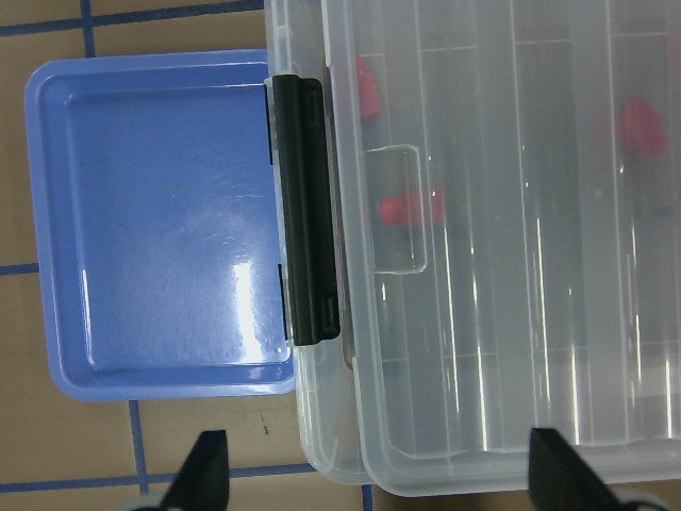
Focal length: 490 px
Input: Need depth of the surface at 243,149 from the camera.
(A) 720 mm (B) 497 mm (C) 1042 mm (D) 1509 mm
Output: (B)
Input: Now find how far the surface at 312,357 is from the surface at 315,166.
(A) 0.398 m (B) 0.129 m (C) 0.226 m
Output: (B)
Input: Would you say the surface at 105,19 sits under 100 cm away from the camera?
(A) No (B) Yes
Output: (B)
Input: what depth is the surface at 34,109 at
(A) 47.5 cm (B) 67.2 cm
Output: (A)
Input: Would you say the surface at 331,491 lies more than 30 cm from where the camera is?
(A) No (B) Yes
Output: (B)
